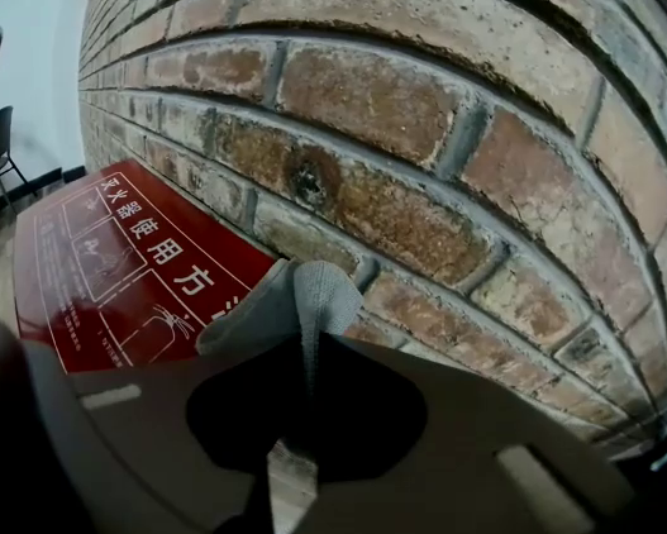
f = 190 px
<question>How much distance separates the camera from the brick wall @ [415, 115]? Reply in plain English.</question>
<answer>About 7.7cm from the camera.</answer>
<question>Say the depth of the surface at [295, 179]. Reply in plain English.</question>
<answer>Roughly 12.4cm.</answer>
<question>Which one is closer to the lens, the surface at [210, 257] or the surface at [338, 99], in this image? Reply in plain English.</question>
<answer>The surface at [338, 99] is nearer the lens.</answer>
